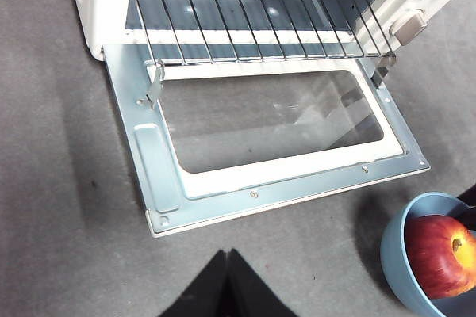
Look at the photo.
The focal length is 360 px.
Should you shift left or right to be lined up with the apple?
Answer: Right
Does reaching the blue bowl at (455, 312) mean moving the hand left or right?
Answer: Right
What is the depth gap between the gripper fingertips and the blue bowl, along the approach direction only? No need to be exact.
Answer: 6 inches
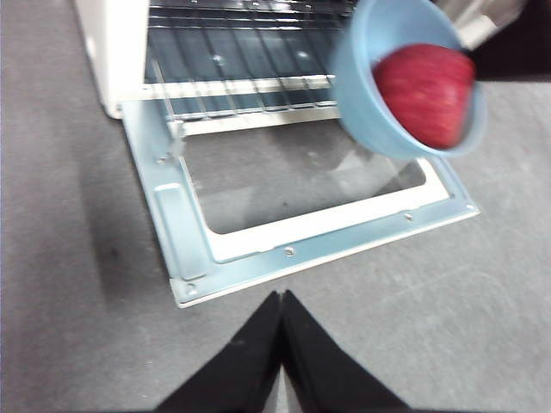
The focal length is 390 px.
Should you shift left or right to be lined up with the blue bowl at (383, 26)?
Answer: Right
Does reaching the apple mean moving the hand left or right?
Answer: Right
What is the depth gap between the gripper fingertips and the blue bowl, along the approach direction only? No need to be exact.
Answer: 9 inches
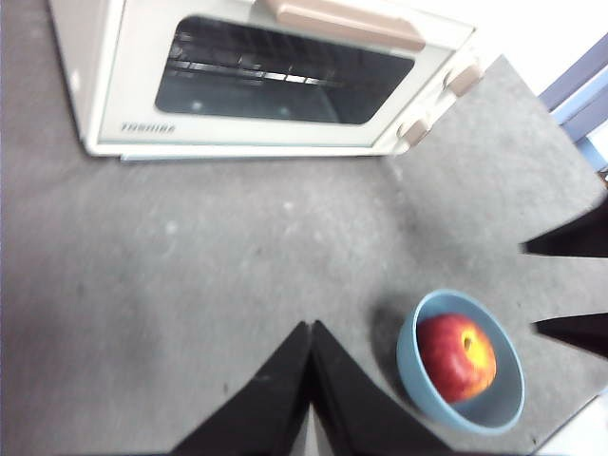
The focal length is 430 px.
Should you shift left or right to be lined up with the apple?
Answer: Right
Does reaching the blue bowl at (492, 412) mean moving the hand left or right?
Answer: Right
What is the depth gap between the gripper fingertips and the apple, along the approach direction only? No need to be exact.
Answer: 8 inches
